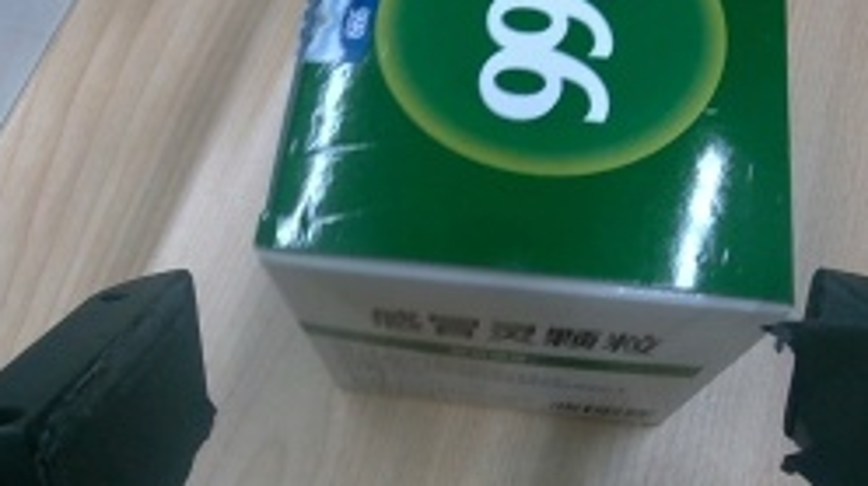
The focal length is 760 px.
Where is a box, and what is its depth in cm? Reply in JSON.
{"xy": [526, 225], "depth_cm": 10.6}
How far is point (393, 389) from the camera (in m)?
0.171
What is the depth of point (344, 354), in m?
0.148
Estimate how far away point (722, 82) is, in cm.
11.2
